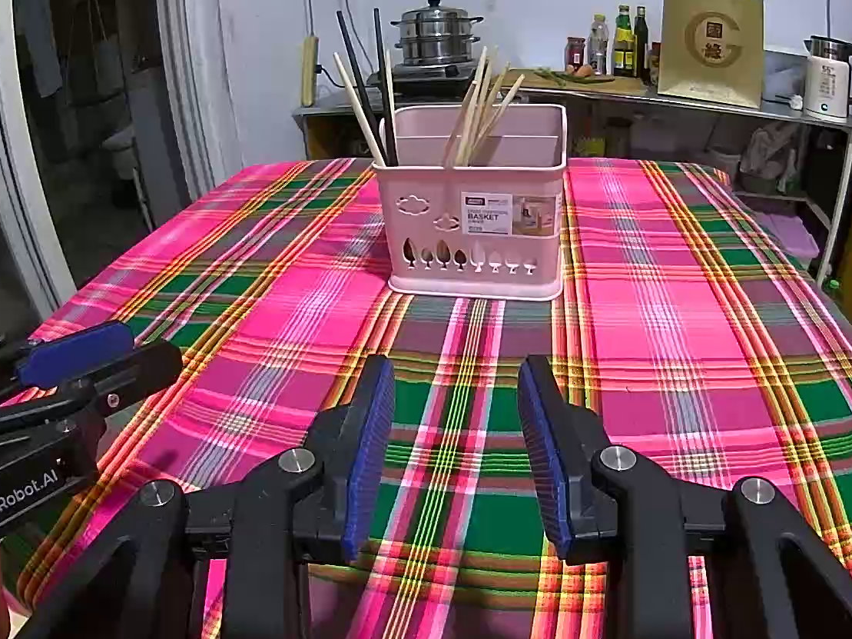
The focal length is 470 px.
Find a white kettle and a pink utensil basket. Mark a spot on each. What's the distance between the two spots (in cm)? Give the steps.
White kettle: pixel (829, 70), depth ~ 91.3 cm
Pink utensil basket: pixel (479, 230), depth ~ 36.1 cm
Gap across the image ~ 111.6 cm
Depth gap = 91.3 - 36.1 = 55.2 cm
Distance = sqrt(gap across the image**2 + depth gap**2) = sqrt(111.6**2 + 55.2**2) = 124.5 cm
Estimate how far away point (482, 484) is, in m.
0.225
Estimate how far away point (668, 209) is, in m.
0.519
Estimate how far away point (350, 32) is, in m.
1.665
